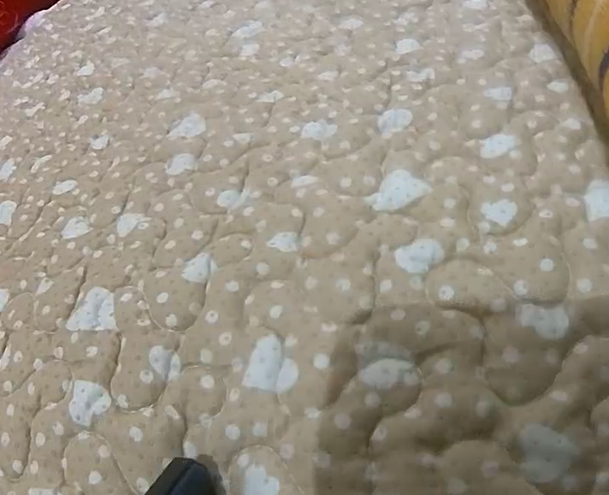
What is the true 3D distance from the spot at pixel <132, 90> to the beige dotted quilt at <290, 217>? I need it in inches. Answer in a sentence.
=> A straight line from the spot at pixel <132, 90> to the beige dotted quilt at <290, 217> would be 6.1in long.
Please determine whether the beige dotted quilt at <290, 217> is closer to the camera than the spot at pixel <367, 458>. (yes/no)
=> No
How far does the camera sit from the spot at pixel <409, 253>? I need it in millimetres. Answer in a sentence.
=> Looking through the camera, the spot at pixel <409, 253> is about 131mm away.
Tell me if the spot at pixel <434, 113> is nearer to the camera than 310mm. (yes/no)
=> Yes
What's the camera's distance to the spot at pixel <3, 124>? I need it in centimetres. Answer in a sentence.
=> From where the picture was taken, the spot at pixel <3, 124> is about 28.5cm away.
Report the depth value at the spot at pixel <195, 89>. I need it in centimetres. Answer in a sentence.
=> In this image, the depth of the spot at pixel <195, 89> is roughly 23.5cm.
